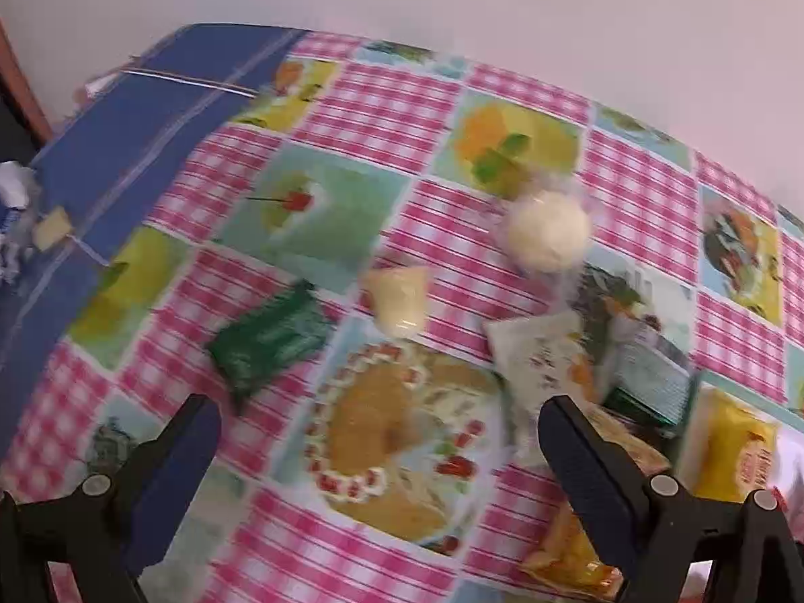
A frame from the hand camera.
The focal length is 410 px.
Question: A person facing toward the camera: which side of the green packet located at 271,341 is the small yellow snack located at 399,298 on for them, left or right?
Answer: left

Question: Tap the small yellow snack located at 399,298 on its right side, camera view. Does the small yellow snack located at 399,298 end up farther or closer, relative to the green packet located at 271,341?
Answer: closer

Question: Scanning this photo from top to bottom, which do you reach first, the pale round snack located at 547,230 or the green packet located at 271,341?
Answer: the pale round snack

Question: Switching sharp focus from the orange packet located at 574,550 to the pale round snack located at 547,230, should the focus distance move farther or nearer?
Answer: farther

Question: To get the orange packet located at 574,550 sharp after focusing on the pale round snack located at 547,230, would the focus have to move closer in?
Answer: yes

